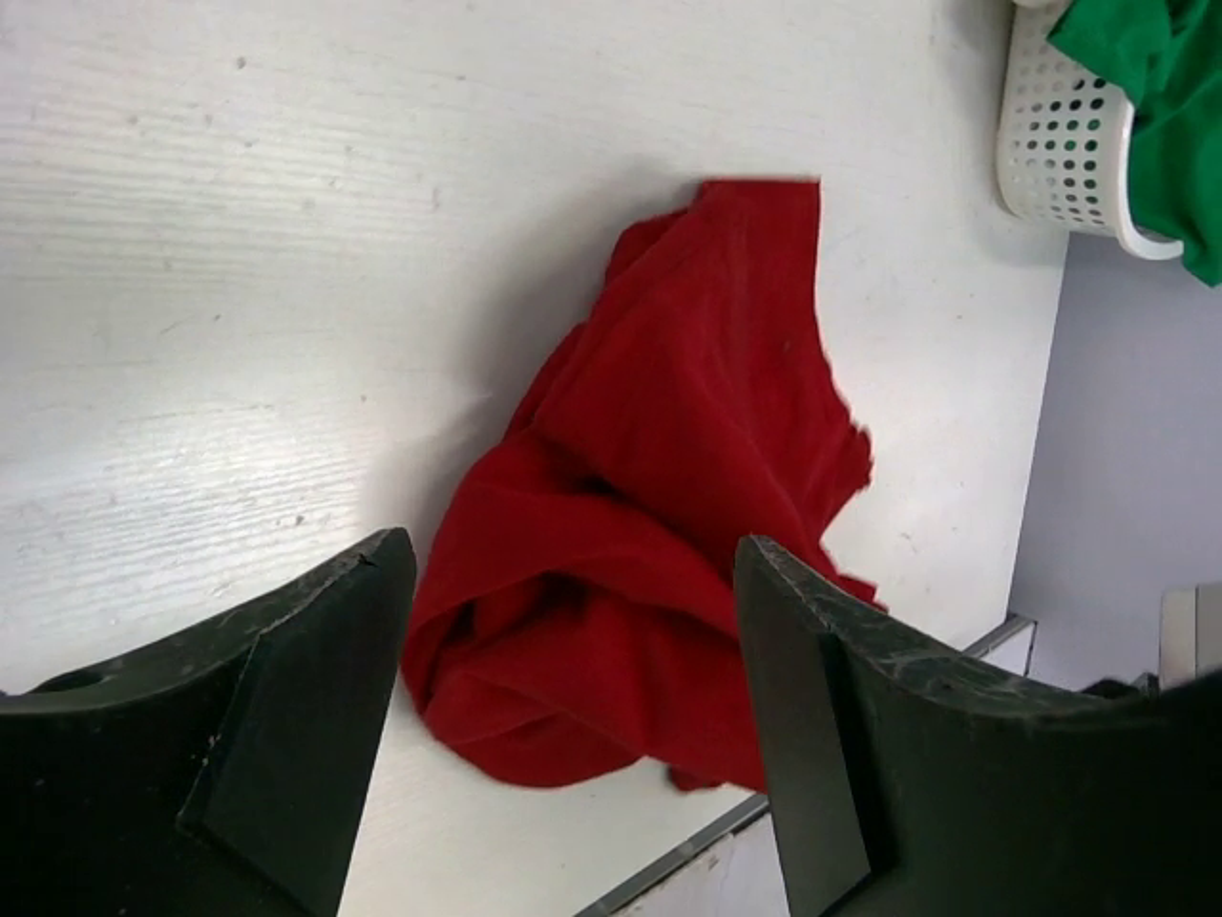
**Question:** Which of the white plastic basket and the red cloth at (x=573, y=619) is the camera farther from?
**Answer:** The white plastic basket.

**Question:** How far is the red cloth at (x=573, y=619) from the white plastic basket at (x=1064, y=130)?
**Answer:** 45.0 cm.

